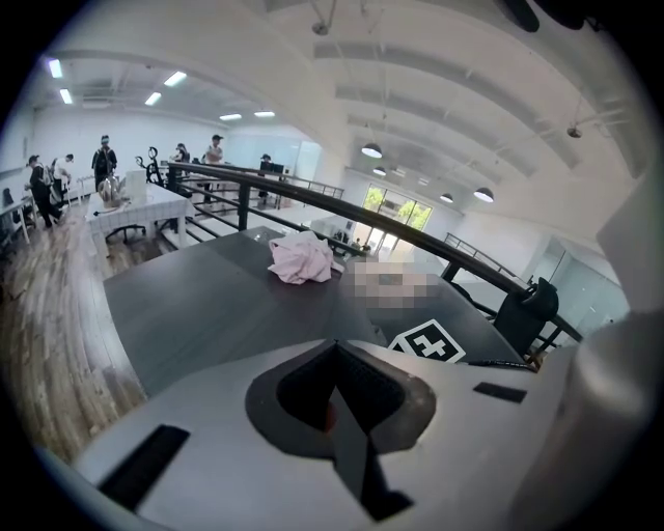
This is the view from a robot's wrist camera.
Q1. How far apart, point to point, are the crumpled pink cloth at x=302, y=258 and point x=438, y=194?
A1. 7.4 m

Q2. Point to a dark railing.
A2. x=415, y=233

